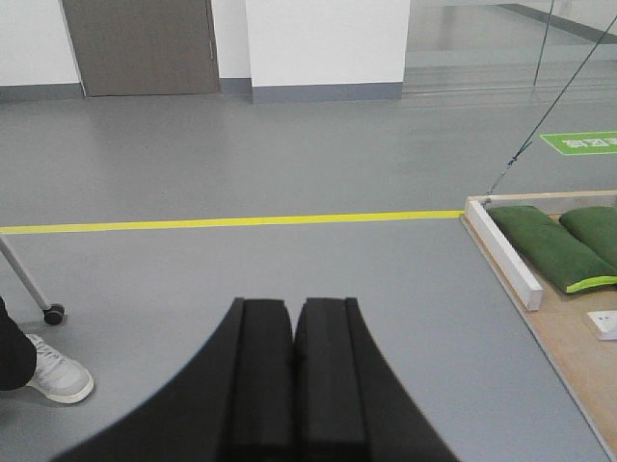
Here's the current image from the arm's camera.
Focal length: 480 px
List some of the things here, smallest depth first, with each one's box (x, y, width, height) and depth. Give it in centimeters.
1. white sneaker: [26, 334, 68, 69], 114.6 cm
2. white power strip: [587, 311, 30, 29], 124.6 cm
3. white wooden frame: [462, 191, 155, 120], 135.6 cm
4. green cushion: [488, 206, 129, 88], 138.8 cm
5. green cushion: [560, 207, 57, 61], 155.2 cm
6. green floor sign: [540, 131, 77, 25], 235.5 cm
7. gray door: [63, 0, 155, 96], 309.6 cm

